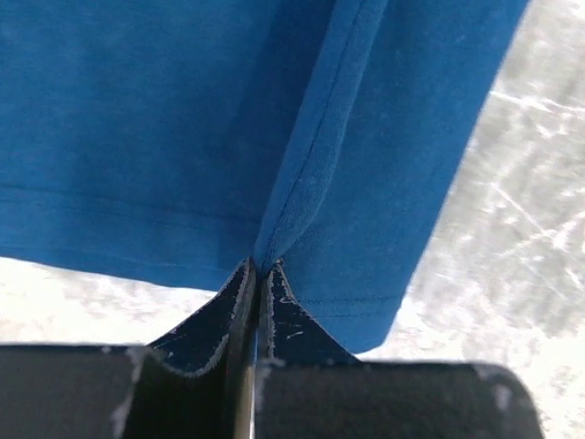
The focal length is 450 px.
What is the depth value of the spot at <508, 299> (inches)? Use a full sentence. -> The distance between the lens and the spot at <508, 299> is 8.7 inches.
What is the distance between the camera and the spot at <93, 118> (inches)? Use a full sentence. -> As far as I can tell, the spot at <93, 118> is 6.4 inches from the camera.
What's the z-distance of the spot at <55, 307> from the camera (inches)? Use a full sentence. -> The spot at <55, 307> appears at a camera distance of 7.8 inches.
